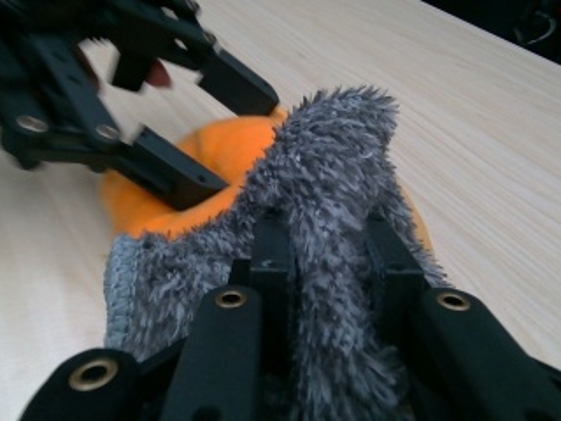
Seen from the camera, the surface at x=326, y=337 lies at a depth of 7 cm.
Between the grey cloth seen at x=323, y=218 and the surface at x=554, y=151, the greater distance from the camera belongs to the surface at x=554, y=151.
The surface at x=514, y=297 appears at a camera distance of 22 cm.
